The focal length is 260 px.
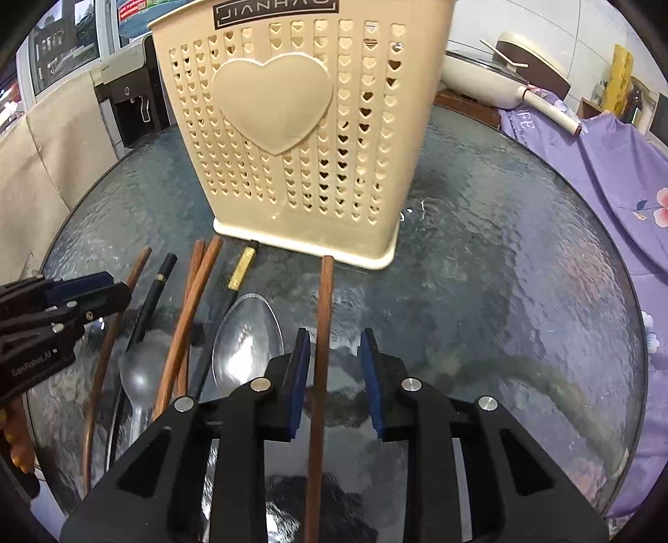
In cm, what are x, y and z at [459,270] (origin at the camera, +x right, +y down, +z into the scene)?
(8.7, 0.0, 16.4)

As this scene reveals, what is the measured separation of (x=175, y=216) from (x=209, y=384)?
153 millimetres

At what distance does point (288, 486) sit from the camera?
0.086 meters

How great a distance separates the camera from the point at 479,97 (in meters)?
0.483

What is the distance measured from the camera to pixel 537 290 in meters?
0.154

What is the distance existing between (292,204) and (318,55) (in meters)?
0.083

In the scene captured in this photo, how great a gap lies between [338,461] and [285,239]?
0.437ft

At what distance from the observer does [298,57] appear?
0.071 m

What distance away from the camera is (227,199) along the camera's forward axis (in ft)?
0.495

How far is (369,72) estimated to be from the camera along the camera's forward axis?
7.2cm

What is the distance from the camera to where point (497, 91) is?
1.431 feet

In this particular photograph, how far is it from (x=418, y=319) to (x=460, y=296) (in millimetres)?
36

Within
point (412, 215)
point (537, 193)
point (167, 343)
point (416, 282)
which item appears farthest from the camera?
point (537, 193)

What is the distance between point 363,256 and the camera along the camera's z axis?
0.157 metres

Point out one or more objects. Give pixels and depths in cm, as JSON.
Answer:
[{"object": "beige holder", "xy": [301, 125], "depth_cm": 9.6}]

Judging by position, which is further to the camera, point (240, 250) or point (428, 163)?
point (428, 163)

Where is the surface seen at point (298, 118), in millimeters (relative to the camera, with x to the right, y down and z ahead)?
(-15, -63, 94)

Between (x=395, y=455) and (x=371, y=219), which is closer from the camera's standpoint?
(x=395, y=455)
